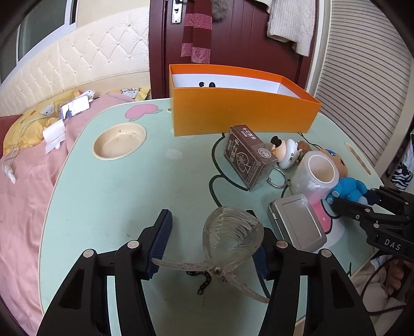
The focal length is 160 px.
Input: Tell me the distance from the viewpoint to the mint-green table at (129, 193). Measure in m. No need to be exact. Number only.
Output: 0.14
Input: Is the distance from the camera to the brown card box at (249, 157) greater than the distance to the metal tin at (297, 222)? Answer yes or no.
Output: Yes
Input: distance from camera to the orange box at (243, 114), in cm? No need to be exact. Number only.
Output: 19
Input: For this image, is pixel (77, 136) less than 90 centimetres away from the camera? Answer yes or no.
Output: Yes
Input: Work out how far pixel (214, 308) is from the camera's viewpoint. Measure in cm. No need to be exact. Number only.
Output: 8
